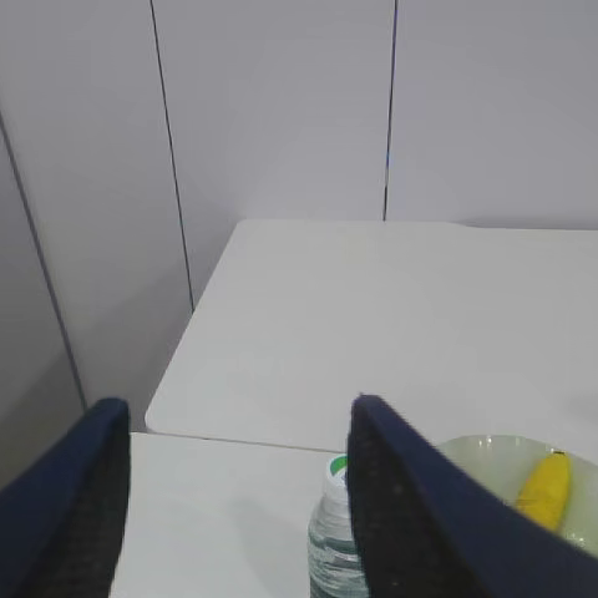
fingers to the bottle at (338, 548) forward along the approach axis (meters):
0.223
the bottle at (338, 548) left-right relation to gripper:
right
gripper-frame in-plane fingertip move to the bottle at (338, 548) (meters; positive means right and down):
[0.071, 0.248]
